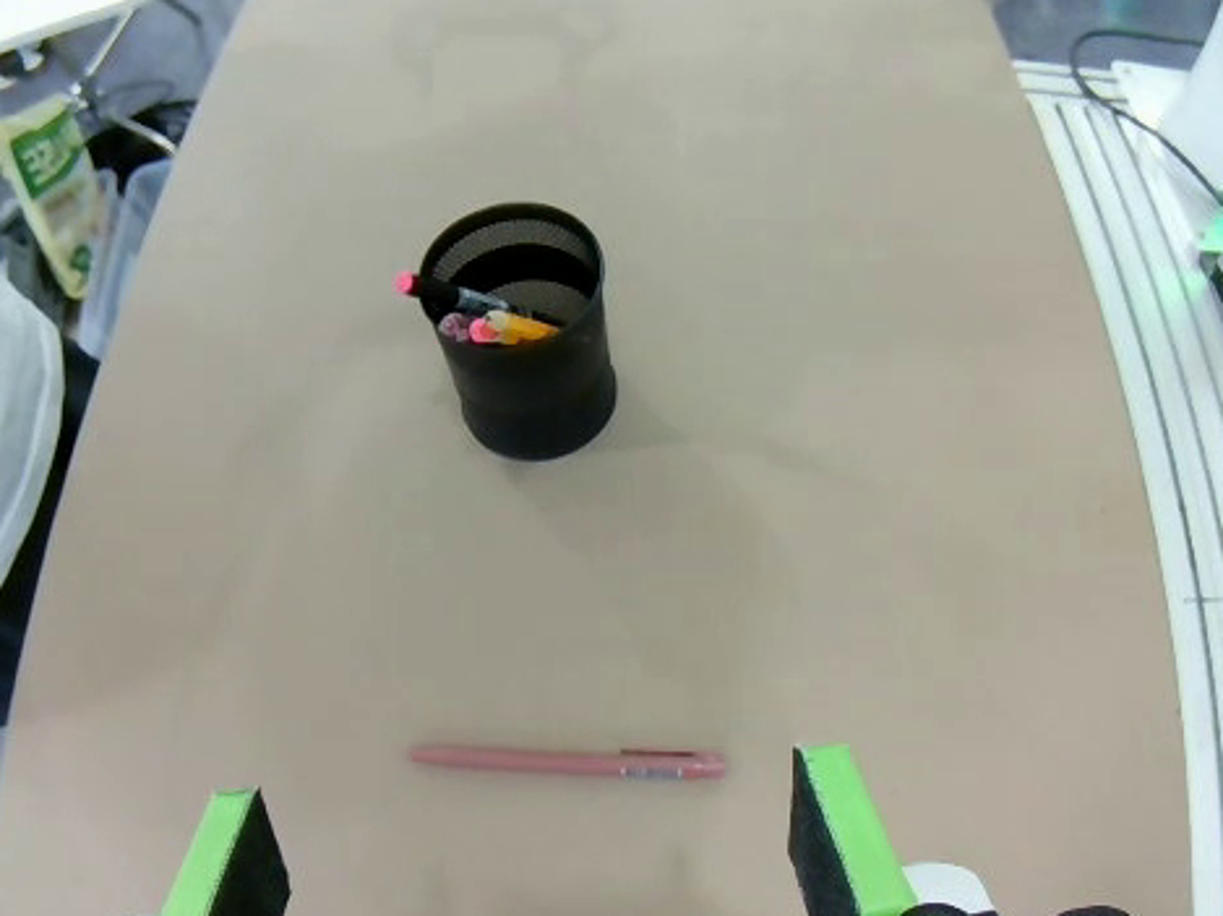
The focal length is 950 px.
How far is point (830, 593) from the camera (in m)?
0.427
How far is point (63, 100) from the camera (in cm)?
150.0
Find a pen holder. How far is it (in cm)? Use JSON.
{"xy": [535, 400], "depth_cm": 42.8}
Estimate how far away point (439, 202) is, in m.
0.561
